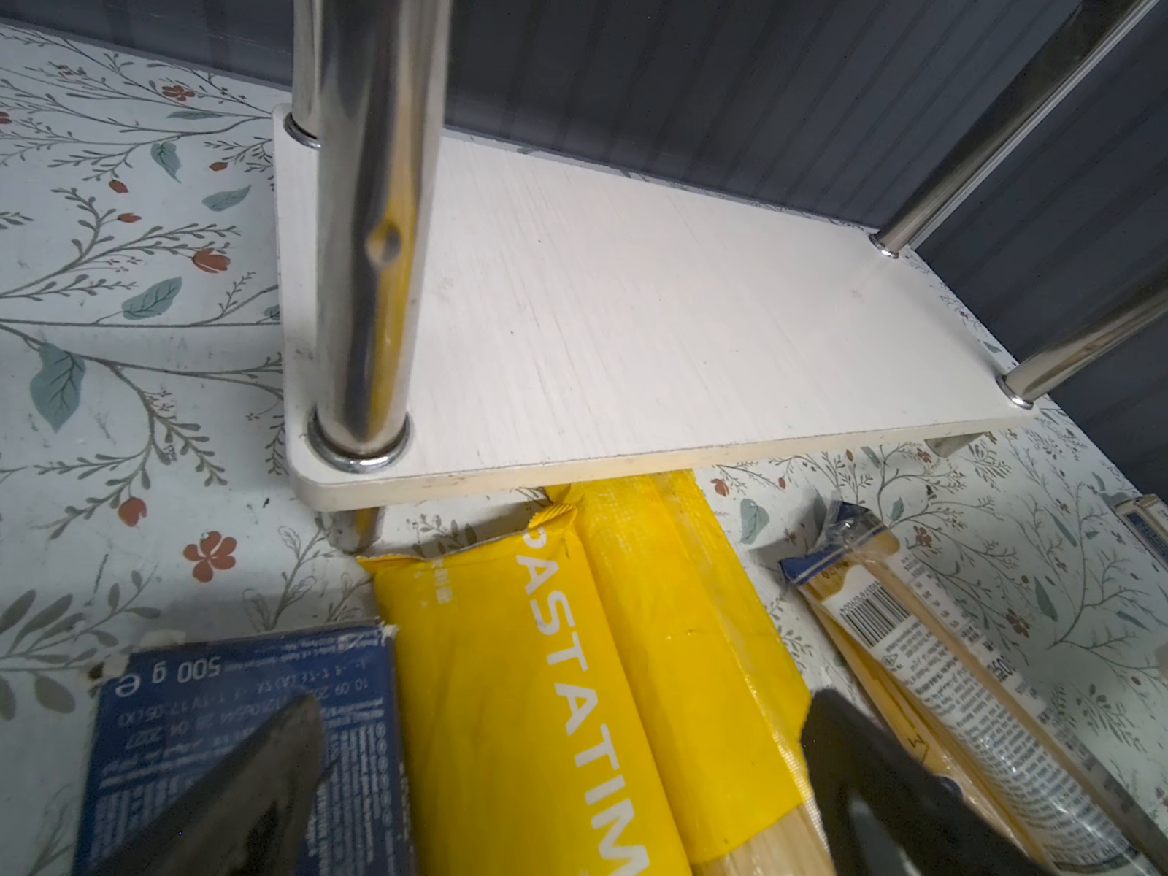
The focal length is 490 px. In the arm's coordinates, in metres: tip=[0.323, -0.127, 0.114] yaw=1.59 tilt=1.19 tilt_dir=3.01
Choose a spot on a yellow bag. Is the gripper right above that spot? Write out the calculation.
Yellow bag: pixel (507, 683)
Where the gripper would land: (478, 772)
Offset right in the picture: about 0.006 m
Offset up in the picture: about 0.023 m
Picture right, in the arm's axes = (cos(yaw), sin(yaw)) = (cos(1.59), sin(1.59)) = (-0.019, 1.000)
Picture up, in the arm's axes = (-sin(yaw), cos(yaw)) = (-1.000, -0.019)
Move = offset right * picture right + offset up * picture up = 0.006 * (-0.019, 1.000) + 0.023 * (-1.000, -0.019) = (-0.023, 0.006) m
New position = tip + move = (0.323, -0.127) + (-0.023, 0.006) = (0.300, -0.121) m
Distance to move = sqrt((-0.023)^2 + 0.006^2) = 0.024 m
Lined up (within 0.02 m)? 0.024 >= 0.02, so no
